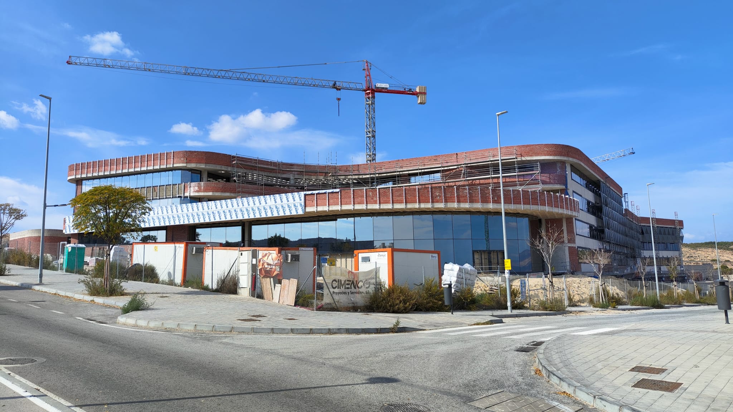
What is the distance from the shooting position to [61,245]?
43781 millimetres

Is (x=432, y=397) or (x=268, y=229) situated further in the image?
(x=268, y=229)

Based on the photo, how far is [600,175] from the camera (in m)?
60.4

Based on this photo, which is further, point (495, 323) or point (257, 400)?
point (495, 323)

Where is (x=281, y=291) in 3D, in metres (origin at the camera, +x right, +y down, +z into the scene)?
(-3.59, 3.61, 19.75)

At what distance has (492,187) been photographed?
1634 inches

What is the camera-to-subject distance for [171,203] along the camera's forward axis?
167 feet

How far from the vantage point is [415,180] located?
175 ft

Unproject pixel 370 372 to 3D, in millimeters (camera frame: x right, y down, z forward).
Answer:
(74, 2759, 7797)

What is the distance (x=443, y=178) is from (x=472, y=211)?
10.4 meters

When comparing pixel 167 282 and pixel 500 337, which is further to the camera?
pixel 167 282

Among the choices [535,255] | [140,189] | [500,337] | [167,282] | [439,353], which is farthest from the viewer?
[140,189]

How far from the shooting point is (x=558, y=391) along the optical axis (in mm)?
6945

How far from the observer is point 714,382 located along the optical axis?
21.7 feet

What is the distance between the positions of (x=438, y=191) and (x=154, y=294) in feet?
80.0

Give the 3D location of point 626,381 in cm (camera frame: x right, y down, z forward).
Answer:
(383, 258, 690)

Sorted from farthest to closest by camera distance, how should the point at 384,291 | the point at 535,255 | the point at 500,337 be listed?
the point at 535,255
the point at 384,291
the point at 500,337

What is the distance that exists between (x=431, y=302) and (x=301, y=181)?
3833 cm

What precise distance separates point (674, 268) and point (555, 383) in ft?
180

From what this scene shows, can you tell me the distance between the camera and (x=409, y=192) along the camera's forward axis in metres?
39.2

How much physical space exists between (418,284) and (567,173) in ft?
109

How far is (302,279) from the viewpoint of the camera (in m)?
22.2

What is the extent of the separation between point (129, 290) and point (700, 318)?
80.2ft
